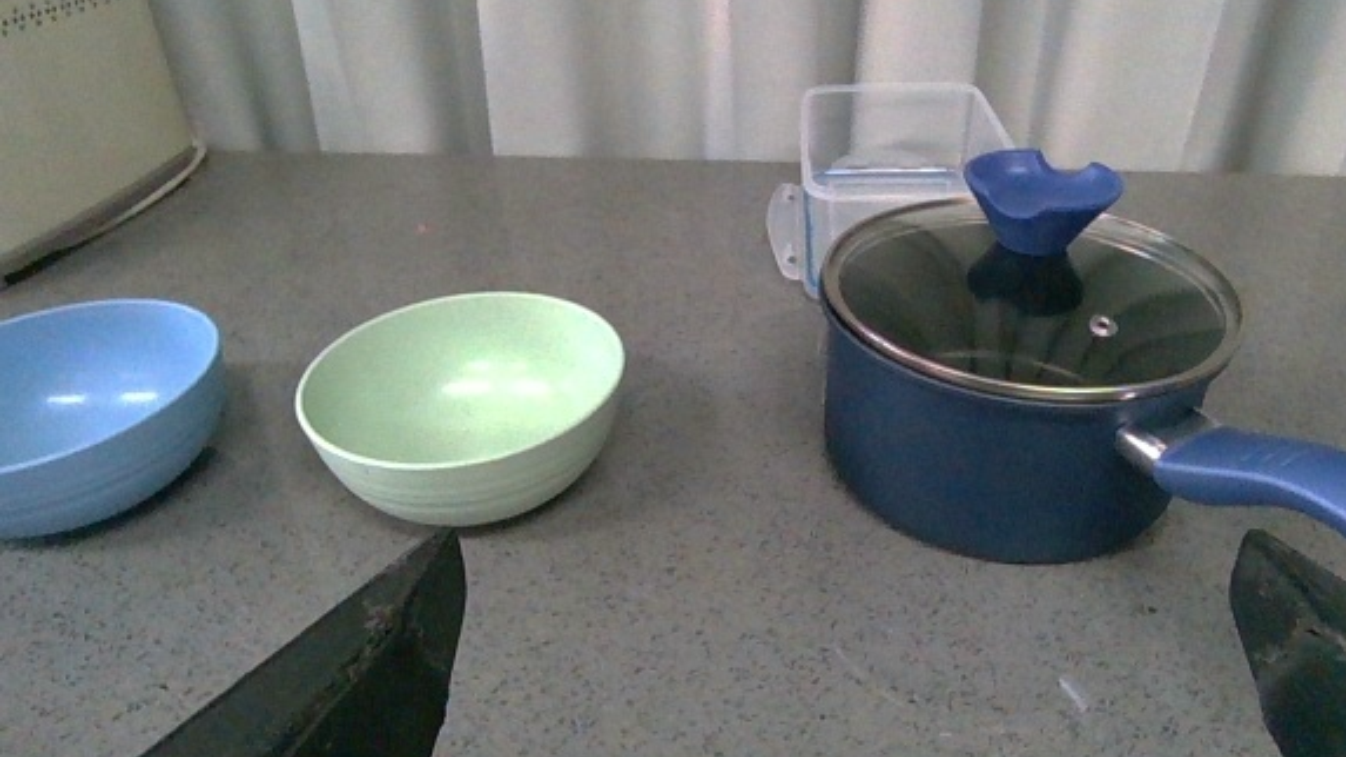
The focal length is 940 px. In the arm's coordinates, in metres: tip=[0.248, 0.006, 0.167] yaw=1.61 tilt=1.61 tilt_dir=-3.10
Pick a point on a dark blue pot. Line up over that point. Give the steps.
Dark blue pot: pixel (987, 459)
Going straight down, the gripper lands: below the picture
Error right in the picture ≈ 0.074 m
Error up in the picture ≈ 0.207 m
Picture right, in the arm's axes = (cos(yaw), sin(yaw)) = (cos(1.61), sin(1.61)) = (-0.039, 0.999)
Picture up, in the arm's axes = (-sin(yaw), cos(yaw)) = (-0.999, -0.039)
Move = error right × picture right + error up × picture up = 0.074 × (-0.039, 0.999) + 0.207 × (-0.999, -0.039) = (-0.210, 0.066) m
New position = tip + move = (0.248, 0.006) + (-0.210, 0.066) = (0.038, 0.072) m
Length of the move = √((-0.210)² + 0.066²) = 0.220 m
Lined up before moving (within 0.02 m)? 0.220 ≥ 0.02, so no
